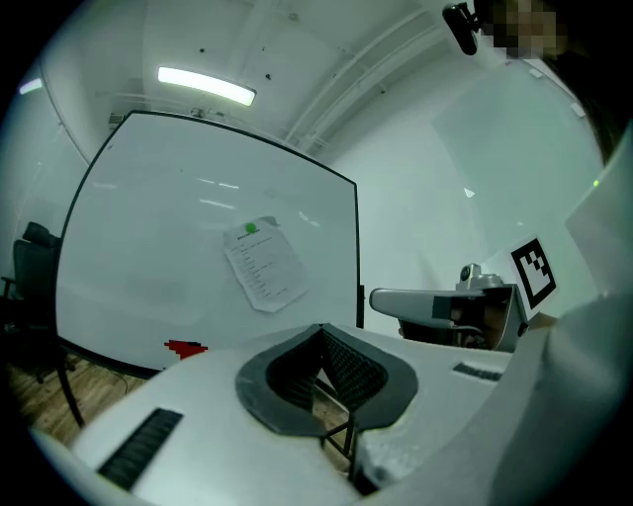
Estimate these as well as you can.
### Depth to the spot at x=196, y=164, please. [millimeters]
382 mm.

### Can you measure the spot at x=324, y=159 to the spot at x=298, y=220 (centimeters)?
Just about 207.7 cm.

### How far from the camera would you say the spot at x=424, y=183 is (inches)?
36.6 in or so.

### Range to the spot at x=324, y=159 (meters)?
The camera is 2.137 m from the spot at x=324, y=159.

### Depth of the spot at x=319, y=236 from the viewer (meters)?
Roughly 0.608 m from the viewpoint.

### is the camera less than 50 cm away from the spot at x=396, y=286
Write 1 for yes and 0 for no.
0

